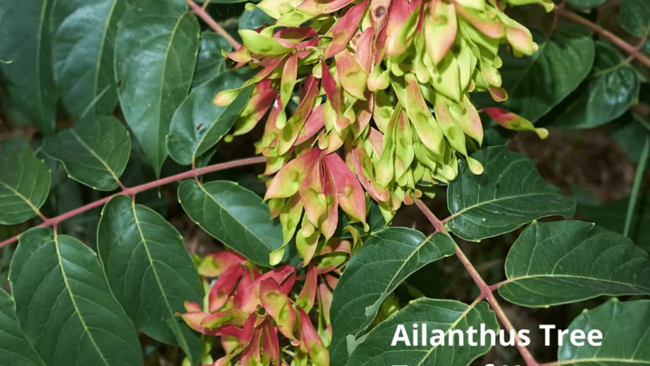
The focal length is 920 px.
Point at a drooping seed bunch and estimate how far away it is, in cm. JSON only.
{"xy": [264, 311], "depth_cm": 47.0}
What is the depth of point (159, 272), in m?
0.494
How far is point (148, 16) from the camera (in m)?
0.523
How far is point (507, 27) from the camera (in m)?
0.398
